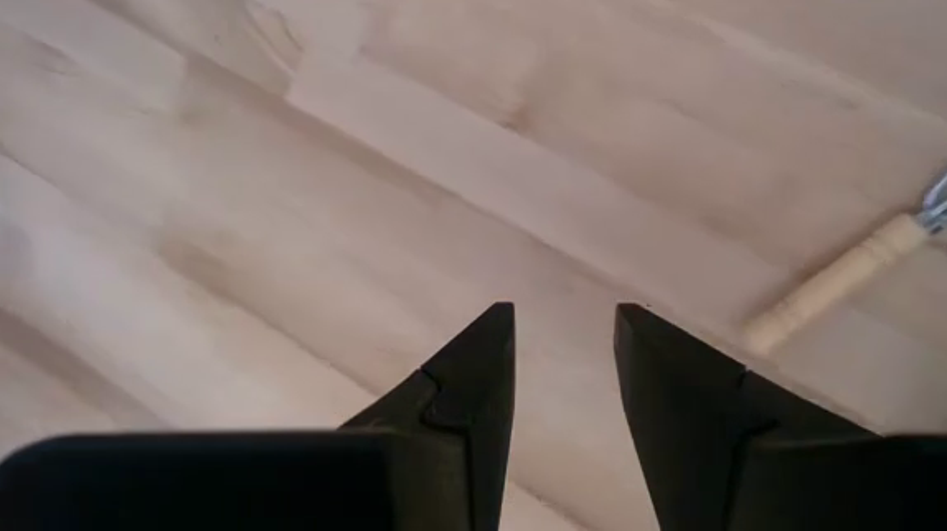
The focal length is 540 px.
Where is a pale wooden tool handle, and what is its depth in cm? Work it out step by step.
Position in the image: (901, 234)
Edge pixels: (749, 344), (918, 223)
Apparent size = sqrt((918 - 749)**2 + (344 - 223)**2) = 208 px
Actual size ~ 9.2 cm
Distance = focal length * actual size / apparent size = 540 * 9.2 / 208 = 23.9 cm
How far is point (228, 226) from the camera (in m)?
0.35
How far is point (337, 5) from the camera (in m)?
0.32
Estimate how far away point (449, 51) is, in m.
0.30
